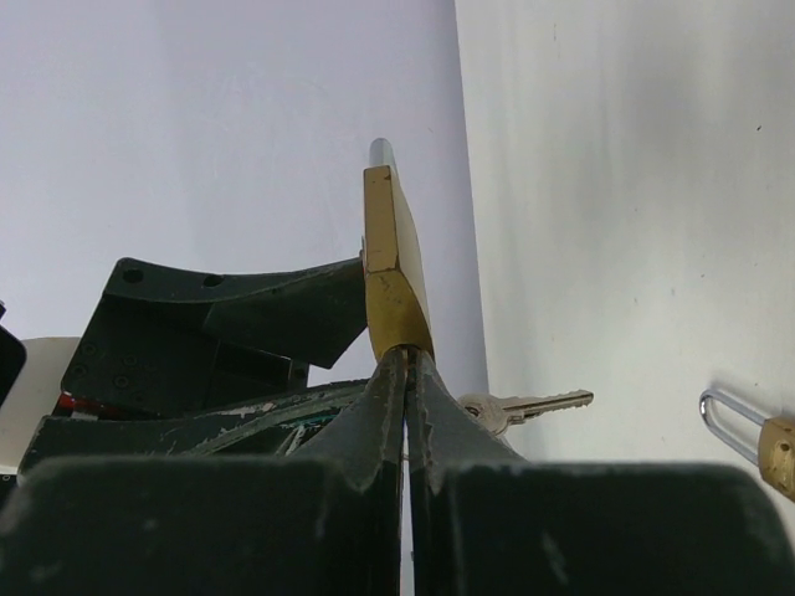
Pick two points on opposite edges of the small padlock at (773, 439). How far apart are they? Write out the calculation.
Real size ≈ 2.5 cm
Edge pixels: (755, 465), (789, 419)
Size in pixels = sqrt((789 - 755)^2 + (465 - 419)^2) = 57 px
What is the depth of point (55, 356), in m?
0.210
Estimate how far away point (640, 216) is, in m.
0.322
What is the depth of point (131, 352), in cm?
21.1
